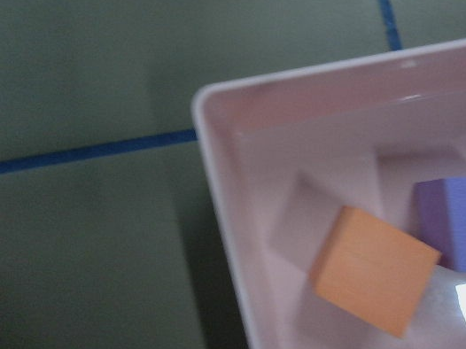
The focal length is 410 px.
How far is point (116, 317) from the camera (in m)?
0.326
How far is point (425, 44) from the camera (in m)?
0.341
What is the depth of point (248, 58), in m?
0.340
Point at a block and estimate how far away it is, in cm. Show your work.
Location: (373, 269)
Edge pixels: (351, 313), (395, 227)
Span in pixels = sqrt((395 - 351)**2 + (313 - 227)**2) = 97 px
Real span ~ 6.2 cm
Depth = focal length * real span / span in pixels = 410 * 6.2 / 97 = 26.2 cm
